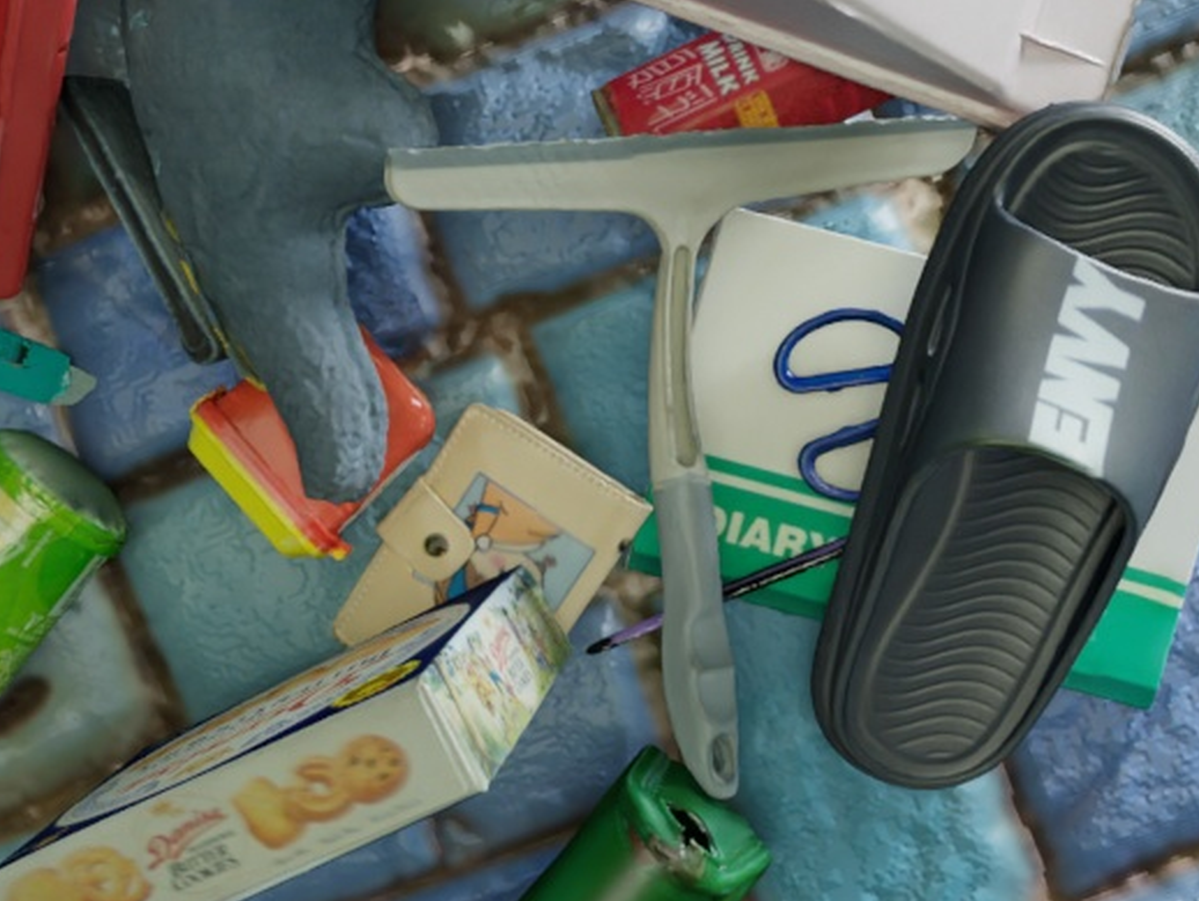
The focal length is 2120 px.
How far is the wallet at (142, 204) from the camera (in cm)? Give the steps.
Opposite edges: (79, 75), (222, 359)
Physical span ≈ 12.3 cm
Span in pixels = √((222 - 79)² + (359 - 75)²) = 318 px
Distance from the camera = focal length · physical span / span in pixels = 2120 · 12.3 / 318 = 82.0 cm
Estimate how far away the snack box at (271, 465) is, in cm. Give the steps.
Opposite edges: (240, 509), (399, 365)
Physical span ≈ 8.3 cm
Span in pixels = √((399 - 240)² + (509 - 365)²) = 215 px
Distance from the camera = focal length · physical span / span in pixels = 2120 · 8.3 / 215 = 81.8 cm
